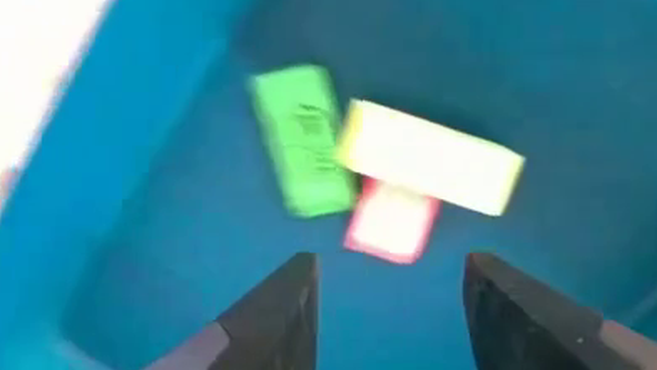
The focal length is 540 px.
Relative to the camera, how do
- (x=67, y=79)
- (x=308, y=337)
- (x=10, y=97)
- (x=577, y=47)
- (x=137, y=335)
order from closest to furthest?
(x=308, y=337), (x=67, y=79), (x=577, y=47), (x=10, y=97), (x=137, y=335)

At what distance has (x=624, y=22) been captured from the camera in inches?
6.00

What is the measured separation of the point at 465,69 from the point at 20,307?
16.6 cm

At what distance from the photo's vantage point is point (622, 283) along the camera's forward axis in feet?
0.592

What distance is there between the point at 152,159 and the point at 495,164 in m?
0.113

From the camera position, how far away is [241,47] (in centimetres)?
17.0

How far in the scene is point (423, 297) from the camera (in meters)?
0.193

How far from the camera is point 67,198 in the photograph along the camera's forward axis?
0.160 m

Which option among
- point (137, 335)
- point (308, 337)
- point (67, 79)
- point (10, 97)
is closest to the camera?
point (308, 337)

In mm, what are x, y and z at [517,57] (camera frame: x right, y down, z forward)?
(57, -38, 160)

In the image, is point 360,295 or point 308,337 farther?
point 360,295

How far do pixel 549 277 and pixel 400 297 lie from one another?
52 mm

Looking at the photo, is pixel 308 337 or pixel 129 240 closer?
pixel 308 337

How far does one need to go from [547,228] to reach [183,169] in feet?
0.408

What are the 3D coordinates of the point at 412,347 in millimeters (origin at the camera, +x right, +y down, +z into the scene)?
(31, 60, 201)

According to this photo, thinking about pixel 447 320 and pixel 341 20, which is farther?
pixel 447 320

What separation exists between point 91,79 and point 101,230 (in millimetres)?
88

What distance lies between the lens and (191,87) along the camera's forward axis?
0.176 m

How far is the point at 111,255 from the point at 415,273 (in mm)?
112

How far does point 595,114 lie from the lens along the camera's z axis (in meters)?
0.162

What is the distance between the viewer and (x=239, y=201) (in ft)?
0.619

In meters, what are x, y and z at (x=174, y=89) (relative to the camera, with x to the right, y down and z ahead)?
(-0.049, -0.030, 0.173)

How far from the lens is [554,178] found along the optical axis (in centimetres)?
17.1
